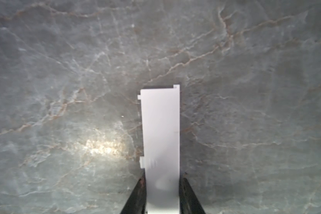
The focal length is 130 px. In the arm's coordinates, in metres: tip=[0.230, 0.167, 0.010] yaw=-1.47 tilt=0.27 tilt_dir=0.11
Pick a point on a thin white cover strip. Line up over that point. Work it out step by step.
Thin white cover strip: pixel (160, 131)
Where the gripper would land: (162, 187)
Offset right in the picture ≈ -0.001 m
Offset up in the picture ≈ 0.041 m
Picture right, in the arm's axes = (cos(yaw), sin(yaw)) = (cos(-1.47), sin(-1.47)) = (0.101, -0.995)
Picture up, in the arm's axes = (-sin(yaw), cos(yaw)) = (0.995, 0.101)
Move = offset right × picture right + offset up × picture up = -0.001 × (0.101, -0.995) + 0.041 × (0.995, 0.101) = (0.041, 0.005) m
Goal = tip + move = (0.230, 0.167) + (0.041, 0.005) = (0.271, 0.172) m
Length of the move = √(0.041² + 0.005²) = 0.041 m
Lined up before the move (within 0.02 m)? 0.041 ≥ 0.02, so no
